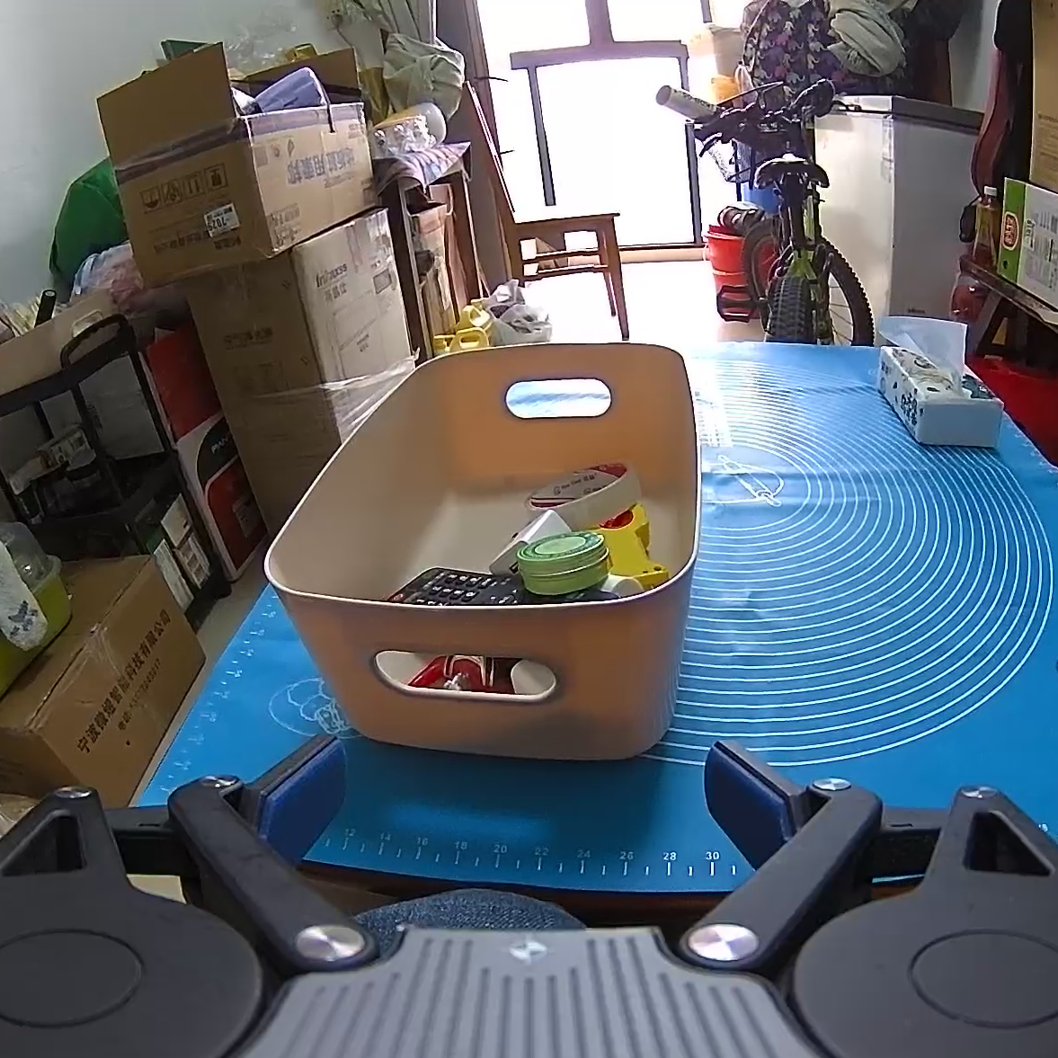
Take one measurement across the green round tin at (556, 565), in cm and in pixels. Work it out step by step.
Physical size ≈ 4.9 cm
Edges: (516, 573), (609, 557)
Size in the image = √((609 − 516)² + (573 − 557)²) = 94 px
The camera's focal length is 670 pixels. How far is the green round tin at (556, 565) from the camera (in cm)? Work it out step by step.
Depth = focal length × physical size ÷ size in the image = 670 × 4.9 ÷ 94 = 34.9 cm
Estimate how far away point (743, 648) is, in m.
0.37
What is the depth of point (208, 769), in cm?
34.9
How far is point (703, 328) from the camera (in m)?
2.12
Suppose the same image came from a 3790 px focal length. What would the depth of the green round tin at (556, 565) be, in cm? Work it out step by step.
Depth = focal length × physical size ÷ size in the image = 3790 × 4.9 ÷ 94 = 197.6 cm
